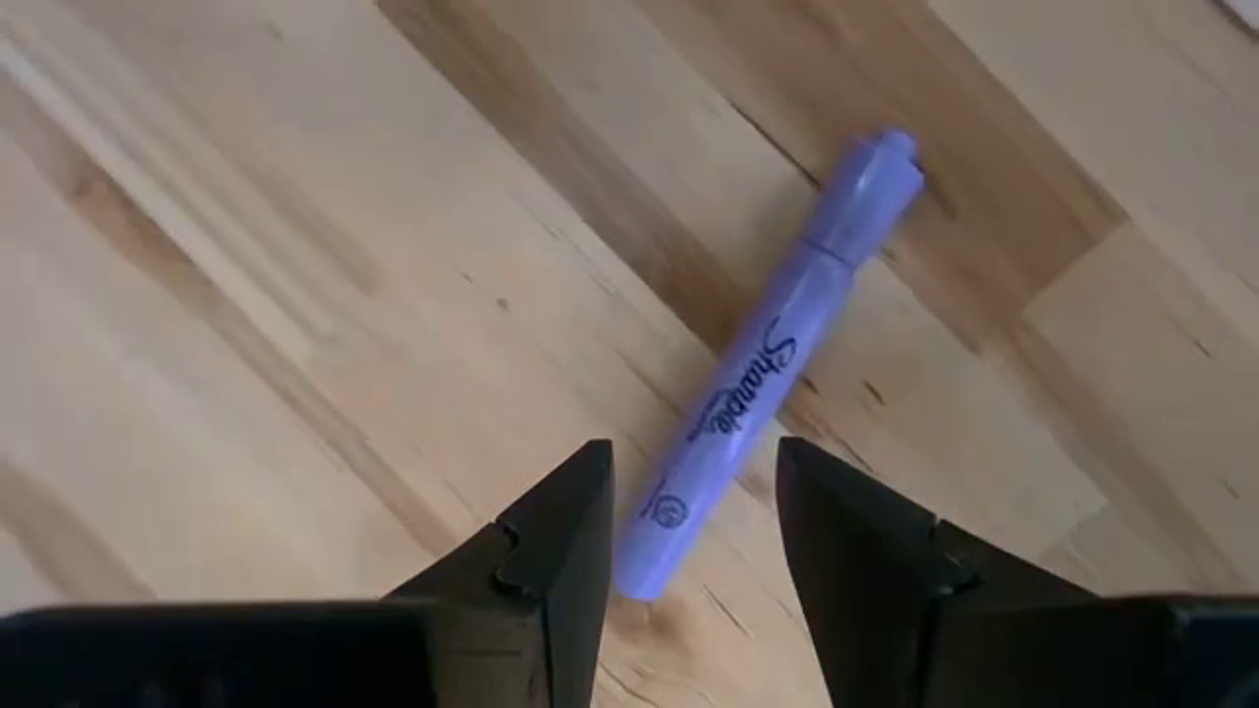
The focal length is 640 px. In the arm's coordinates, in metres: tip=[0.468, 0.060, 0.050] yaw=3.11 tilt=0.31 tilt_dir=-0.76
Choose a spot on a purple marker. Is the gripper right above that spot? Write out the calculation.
Purple marker: pixel (766, 374)
Spot straight below the gripper: (726, 413)
Error right in the picture ≈ 0.008 m
Error up in the picture ≈ 0.009 m
Picture right, in the arm's axes = (cos(yaw), sin(yaw)) = (cos(3.11), sin(3.11)) = (-1.000, 0.032)
Picture up, in the arm's axes = (-sin(yaw), cos(yaw)) = (-0.032, -1.000)
Move = error right × picture right + error up × picture up = 0.008 × (-1.000, 0.032) + 0.009 × (-0.032, -1.000) = (-0.008, -0.009) m
Goal = tip + move = (0.468, 0.060) + (-0.008, -0.009) = (0.460, 0.051) m
Length of the move = √((-0.008)² + (-0.009)²) = 0.012 m
Lined up (within 0.02 m)? 0.012 < 0.02, so yes
